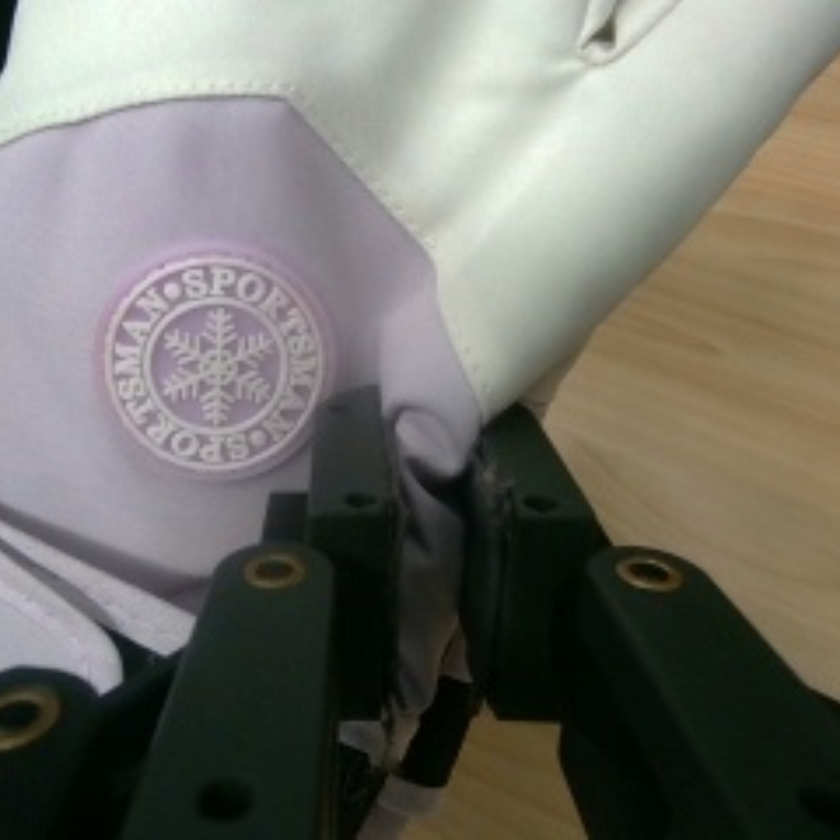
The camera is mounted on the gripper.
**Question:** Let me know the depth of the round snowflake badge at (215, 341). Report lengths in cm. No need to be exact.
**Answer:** 9 centimetres.

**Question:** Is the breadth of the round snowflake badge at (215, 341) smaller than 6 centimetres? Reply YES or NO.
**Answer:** YES.

